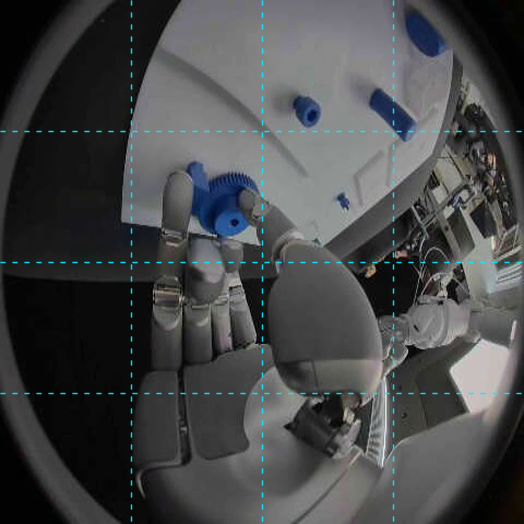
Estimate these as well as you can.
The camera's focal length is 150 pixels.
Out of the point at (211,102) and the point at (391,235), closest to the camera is the point at (211,102).
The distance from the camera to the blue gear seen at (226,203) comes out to 4.7 in.
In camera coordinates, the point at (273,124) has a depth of 3.0 in.
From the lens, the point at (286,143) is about 3.6 in away.
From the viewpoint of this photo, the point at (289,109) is 2.8 in away.
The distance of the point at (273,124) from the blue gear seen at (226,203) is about 2.5 in.
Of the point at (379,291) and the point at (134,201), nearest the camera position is the point at (134,201).
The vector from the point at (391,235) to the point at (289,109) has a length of 56.6 in.
